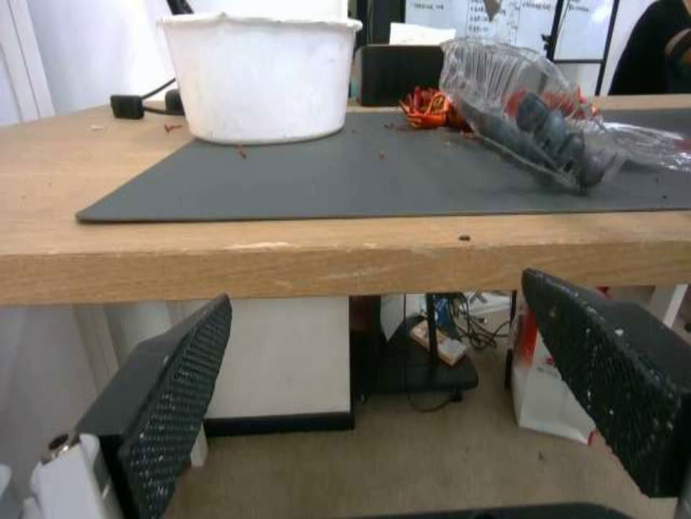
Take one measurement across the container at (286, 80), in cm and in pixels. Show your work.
Actual size: about 18.3 cm
Opposite edges: (176, 75), (347, 84)
Size in pixels = sqrt((347 - 176)^2 + (84 - 75)^2) = 171 px
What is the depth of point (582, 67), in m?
2.562
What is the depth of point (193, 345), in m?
0.091
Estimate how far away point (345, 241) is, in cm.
18.4
